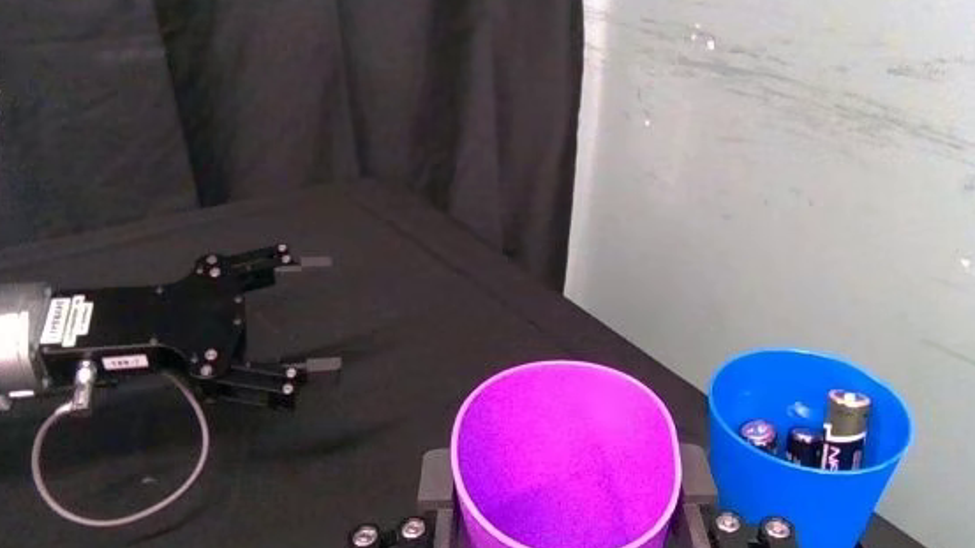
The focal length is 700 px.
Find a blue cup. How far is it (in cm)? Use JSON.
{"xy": [781, 388], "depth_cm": 26.3}
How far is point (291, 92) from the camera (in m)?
0.82
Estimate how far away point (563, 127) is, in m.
0.96
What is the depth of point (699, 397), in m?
0.52
